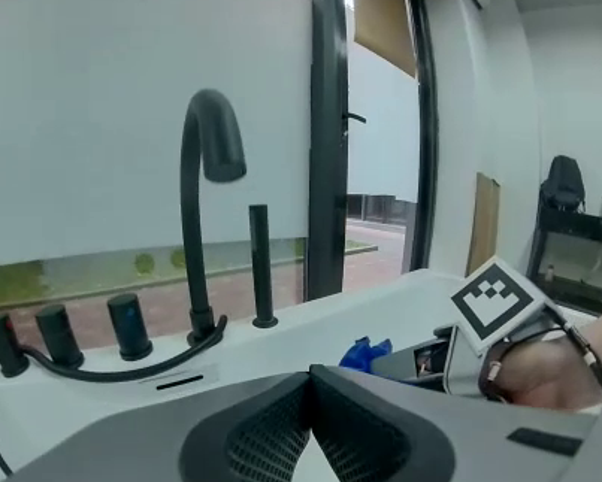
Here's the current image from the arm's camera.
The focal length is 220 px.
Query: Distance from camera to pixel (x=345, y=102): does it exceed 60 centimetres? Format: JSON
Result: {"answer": true}
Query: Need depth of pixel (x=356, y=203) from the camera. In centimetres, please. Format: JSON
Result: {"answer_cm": 103.9}
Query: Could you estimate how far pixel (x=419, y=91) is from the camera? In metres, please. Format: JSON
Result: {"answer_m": 1.192}
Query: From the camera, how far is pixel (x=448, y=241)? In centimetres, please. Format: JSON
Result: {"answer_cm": 125.4}
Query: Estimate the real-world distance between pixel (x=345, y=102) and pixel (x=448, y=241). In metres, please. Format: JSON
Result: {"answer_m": 1.003}
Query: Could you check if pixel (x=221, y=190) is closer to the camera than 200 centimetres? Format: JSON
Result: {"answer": true}
